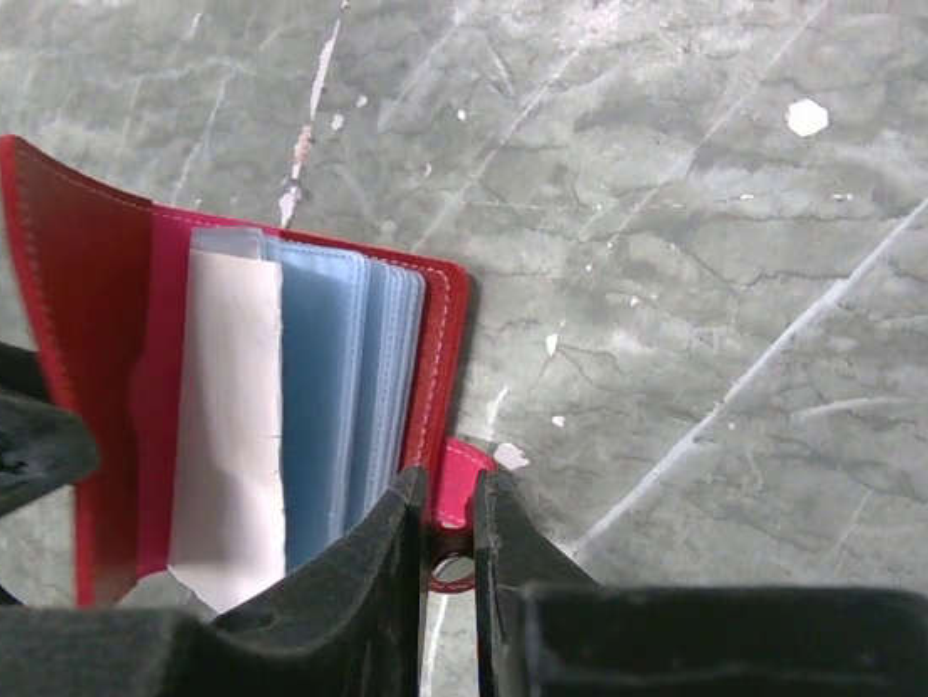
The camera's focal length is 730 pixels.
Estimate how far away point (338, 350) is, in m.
0.174
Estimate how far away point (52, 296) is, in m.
0.146
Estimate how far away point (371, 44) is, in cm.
18.1
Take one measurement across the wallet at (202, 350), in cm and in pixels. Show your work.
Actual span ≈ 9.0 cm
Endpoints: (43, 371), (465, 317)
Span in the image = √((465 - 43)² + (371 - 317)²) = 425 px
